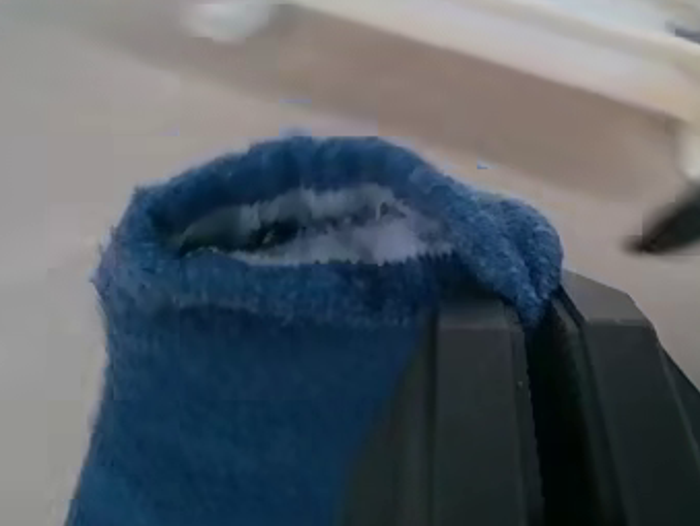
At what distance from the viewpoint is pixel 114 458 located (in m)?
0.12

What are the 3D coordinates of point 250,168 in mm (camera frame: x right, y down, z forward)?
(-12, -12, 104)

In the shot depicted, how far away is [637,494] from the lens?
60mm

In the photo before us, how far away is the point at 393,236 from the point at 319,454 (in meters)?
0.03

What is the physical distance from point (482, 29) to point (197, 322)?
397mm

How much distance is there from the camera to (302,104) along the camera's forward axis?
19.72 inches

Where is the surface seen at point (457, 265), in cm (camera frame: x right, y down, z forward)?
(1.2, 0.0, 9.0)

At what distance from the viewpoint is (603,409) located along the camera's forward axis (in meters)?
0.07

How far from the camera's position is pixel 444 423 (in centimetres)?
6.6

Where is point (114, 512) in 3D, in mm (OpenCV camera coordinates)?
(-32, 34, 117)

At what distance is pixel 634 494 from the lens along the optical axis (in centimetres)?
6.0

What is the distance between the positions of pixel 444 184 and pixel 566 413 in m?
0.03

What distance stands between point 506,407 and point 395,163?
3.9 centimetres

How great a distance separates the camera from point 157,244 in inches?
4.18

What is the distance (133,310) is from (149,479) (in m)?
0.02

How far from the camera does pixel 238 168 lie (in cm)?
10.5

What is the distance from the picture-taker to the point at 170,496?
113mm
